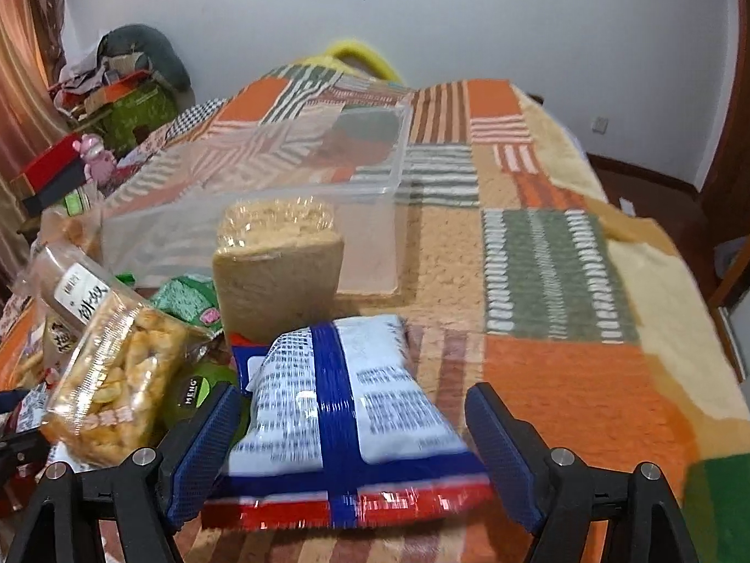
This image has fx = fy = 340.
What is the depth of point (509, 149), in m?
0.436
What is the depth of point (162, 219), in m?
0.196
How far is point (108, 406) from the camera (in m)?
0.104
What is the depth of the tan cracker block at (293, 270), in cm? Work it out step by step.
Real span ≈ 5.5 cm
Edge pixels: (212, 276), (341, 267)
Apparent span = sqrt((341 - 212)^2 + (276 - 267)^2) = 129 px
Distance from the camera = focal length * real span / apparent span = 340 * 5.5 / 129 = 14.5 cm
